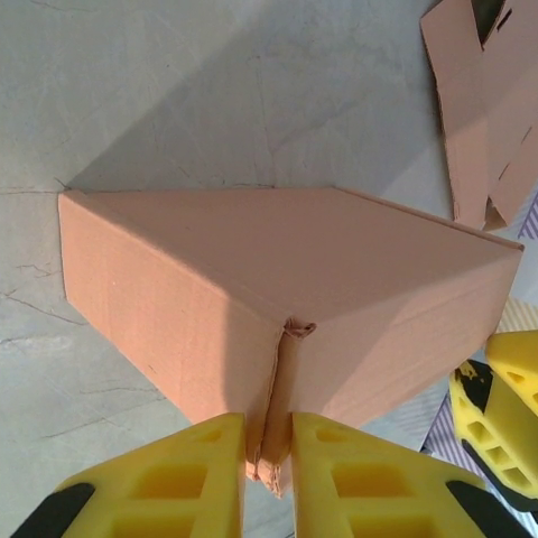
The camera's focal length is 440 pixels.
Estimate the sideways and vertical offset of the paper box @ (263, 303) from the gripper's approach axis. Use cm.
left 0.1 centimeters; up 2.5 centimeters
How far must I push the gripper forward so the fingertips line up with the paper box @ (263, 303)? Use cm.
1.3 centimeters
